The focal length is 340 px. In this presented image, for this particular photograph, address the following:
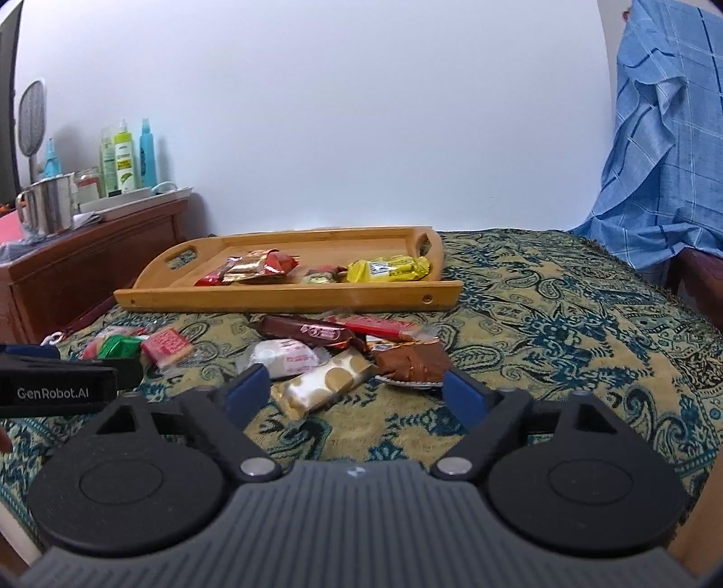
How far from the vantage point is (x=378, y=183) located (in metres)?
0.70

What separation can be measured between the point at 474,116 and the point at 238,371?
673mm

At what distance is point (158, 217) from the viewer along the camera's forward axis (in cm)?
58.7

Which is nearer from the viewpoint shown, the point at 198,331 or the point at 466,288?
the point at 198,331

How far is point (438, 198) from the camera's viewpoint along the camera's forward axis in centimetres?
70.1

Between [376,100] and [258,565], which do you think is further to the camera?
[376,100]

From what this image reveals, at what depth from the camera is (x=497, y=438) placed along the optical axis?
65 mm

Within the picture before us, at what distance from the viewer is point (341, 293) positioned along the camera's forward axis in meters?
0.30

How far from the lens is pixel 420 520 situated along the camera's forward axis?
0.142ft

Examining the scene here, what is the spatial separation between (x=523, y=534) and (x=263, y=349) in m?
0.21

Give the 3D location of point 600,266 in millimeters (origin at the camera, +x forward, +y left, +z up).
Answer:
(418, -370, 35)

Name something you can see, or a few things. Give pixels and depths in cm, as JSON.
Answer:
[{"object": "brown bar", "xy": [307, 333], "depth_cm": 23.8}, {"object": "white-and-gold packet", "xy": [326, 385], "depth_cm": 20.2}, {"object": "wooden tray", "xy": [289, 296], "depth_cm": 30.4}, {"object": "yellow packet", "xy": [389, 269], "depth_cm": 32.2}, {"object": "brown wafer", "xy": [414, 360], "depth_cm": 20.9}, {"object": "white-pink packet", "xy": [289, 358], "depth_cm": 22.1}]

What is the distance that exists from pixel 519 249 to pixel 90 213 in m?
0.74

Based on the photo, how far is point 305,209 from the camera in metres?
0.74

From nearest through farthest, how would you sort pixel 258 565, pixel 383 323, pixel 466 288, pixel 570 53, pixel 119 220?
pixel 258 565
pixel 383 323
pixel 466 288
pixel 119 220
pixel 570 53

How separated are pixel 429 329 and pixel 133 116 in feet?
3.07

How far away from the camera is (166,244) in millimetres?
630

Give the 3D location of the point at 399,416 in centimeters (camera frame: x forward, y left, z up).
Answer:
(18.8, -2.4, -7.5)
